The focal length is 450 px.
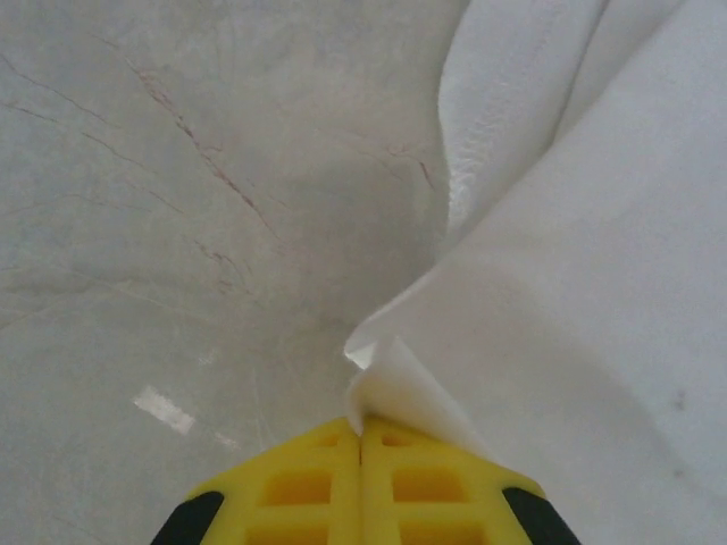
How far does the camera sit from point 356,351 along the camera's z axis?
4.20 inches

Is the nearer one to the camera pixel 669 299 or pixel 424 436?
pixel 424 436

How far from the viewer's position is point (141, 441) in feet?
0.358

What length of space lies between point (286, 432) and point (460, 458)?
5.1cm

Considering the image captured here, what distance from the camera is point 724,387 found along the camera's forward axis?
0.110 metres

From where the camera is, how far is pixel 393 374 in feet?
0.317

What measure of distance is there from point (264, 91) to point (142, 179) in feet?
0.112

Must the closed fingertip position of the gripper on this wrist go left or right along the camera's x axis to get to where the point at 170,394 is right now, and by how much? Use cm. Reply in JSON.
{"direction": "left", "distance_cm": 4.6}

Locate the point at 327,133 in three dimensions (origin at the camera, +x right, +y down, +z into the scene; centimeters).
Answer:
(-0.7, -3.2, 10.0)

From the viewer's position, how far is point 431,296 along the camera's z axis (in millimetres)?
105

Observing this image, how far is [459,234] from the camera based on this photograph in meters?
0.104

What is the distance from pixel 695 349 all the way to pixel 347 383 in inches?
3.40

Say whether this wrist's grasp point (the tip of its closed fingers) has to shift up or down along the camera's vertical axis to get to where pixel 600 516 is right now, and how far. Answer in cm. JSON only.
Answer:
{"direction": "down", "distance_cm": 2.8}

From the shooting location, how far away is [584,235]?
4.06 inches

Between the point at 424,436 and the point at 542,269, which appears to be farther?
the point at 542,269

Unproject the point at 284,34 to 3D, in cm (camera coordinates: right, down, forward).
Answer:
(-1.6, -5.2, 9.7)

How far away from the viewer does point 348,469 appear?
2.73 inches

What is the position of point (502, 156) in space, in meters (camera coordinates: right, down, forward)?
(0.033, -0.027, 0.101)

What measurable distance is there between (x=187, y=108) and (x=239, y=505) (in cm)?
8.1

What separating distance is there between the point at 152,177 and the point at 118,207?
0.41 inches

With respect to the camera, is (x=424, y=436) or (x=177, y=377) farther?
(x=177, y=377)

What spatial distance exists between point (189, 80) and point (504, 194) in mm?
75

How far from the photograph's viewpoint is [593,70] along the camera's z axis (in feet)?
0.325

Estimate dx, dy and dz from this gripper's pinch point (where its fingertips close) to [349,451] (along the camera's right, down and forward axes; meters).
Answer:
(-0.002, -0.005, -0.018)

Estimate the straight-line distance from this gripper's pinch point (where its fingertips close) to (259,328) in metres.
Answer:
0.035
